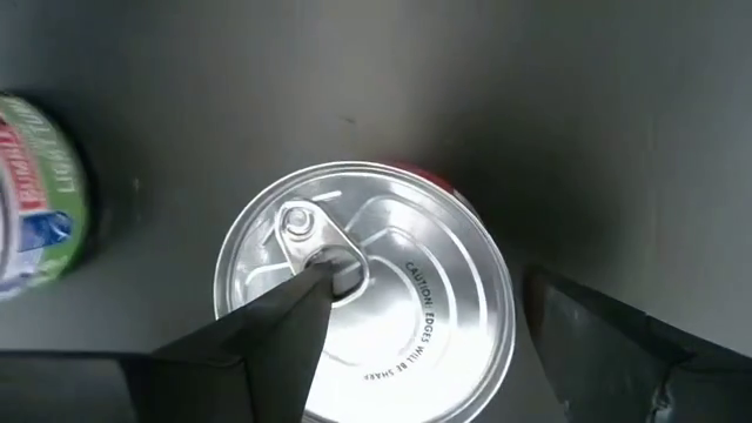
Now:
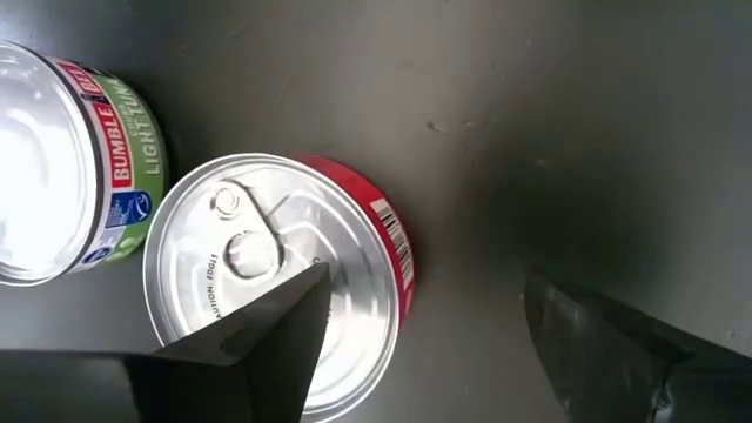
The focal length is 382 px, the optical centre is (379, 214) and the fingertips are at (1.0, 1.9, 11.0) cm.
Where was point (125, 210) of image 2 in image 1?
[39, 232]
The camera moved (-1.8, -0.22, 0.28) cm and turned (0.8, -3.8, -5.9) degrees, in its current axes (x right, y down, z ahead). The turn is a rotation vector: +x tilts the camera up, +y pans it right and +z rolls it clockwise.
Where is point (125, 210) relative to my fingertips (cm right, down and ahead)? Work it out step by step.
Same point in image 1: (39, 232)
Lens distortion: small
With the camera's turn undone = (39, 232) rotated by (-0.8, 3.8, 5.9) degrees = (82, 204)
Disparity in x = 82 - 125 = -43 px
Pixels from centre = 82 - 379 = -297 px
Depth = (focal length × move right - pixels from centre × move ahead) / disparity = (382 × (-1.8) - (-297) × 0.28) / (-43) = (-687.6 - (-83.16)) / (-43) = -604.44 / (-43) = 14.1 cm
Right of the camera = (x - centre x) × depth / focal length = (125 - 379) × 14.1 / 382 = -9.4 cm
Down from the camera = (y - centre y) × depth / focal length = (210 - 214) × 14.1 / 382 = -0.1 cm
From the fingertips = (right, down, depth) - fingertips = (-9.4, -0.1, 14.1) - (1.0, 1.9, 11.0) = (-10.4, -2.0, 3.1) cm
If I closed now, would that point be between the fingertips? no
